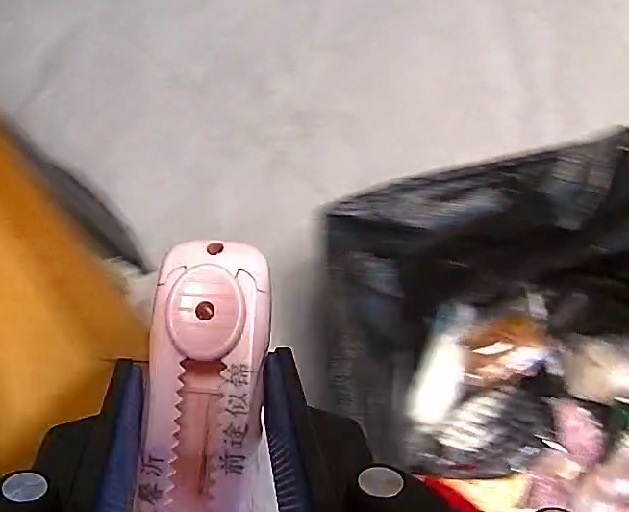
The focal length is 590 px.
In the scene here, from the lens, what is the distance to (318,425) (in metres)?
0.093

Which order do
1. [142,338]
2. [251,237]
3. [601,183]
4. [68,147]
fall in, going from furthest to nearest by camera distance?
[68,147] → [251,237] → [601,183] → [142,338]

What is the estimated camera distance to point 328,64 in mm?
733

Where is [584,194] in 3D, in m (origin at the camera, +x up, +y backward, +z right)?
(0.041, -0.398, 0.198)

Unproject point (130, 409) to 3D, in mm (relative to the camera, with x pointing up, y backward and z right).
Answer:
(-28, -100, -32)

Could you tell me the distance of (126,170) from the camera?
73.3 centimetres

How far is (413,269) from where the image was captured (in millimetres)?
470

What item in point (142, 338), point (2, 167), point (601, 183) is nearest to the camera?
point (142, 338)

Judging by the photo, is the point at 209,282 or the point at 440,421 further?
the point at 440,421

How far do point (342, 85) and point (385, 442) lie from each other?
1.551 feet

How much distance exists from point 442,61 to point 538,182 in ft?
1.166

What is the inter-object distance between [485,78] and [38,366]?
64.6 centimetres

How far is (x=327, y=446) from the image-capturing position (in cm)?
8.8

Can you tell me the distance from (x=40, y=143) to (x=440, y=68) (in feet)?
1.848

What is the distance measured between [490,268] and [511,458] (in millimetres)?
168

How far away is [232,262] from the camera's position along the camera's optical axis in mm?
125

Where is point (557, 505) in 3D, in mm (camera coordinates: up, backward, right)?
(-227, -482, 233)

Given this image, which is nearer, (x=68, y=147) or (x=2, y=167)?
(x=2, y=167)

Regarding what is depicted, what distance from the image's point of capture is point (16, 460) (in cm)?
16.8

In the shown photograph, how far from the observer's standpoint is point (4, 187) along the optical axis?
8.14 inches

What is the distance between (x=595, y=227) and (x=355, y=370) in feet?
0.659

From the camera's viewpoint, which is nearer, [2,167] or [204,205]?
[2,167]

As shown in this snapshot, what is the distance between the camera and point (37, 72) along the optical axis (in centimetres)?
83.2
